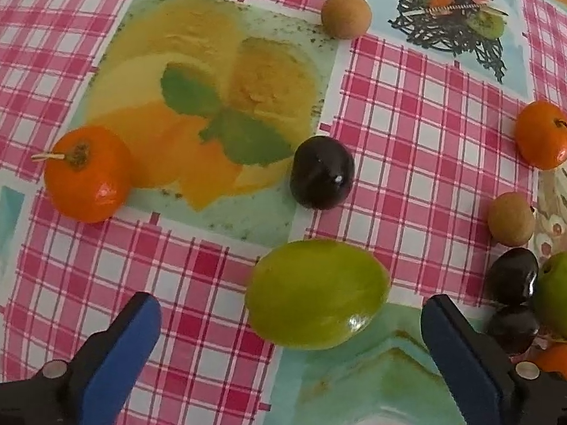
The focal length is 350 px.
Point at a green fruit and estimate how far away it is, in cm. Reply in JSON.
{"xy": [313, 293], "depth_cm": 11.2}
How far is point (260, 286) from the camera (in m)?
0.115
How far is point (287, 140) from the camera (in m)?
0.156
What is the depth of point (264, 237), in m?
0.146
